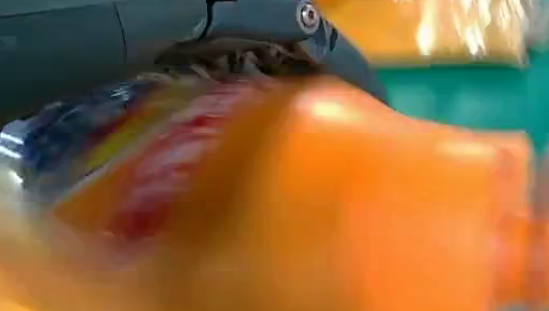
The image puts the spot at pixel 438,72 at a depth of 243 millimetres.
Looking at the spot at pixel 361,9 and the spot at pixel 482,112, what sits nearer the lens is the spot at pixel 482,112.
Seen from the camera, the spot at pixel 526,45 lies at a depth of 241 millimetres.
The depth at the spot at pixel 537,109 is 210 millimetres.
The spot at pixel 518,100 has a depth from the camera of 217 millimetres.
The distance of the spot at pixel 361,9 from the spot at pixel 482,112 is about 112 millimetres.
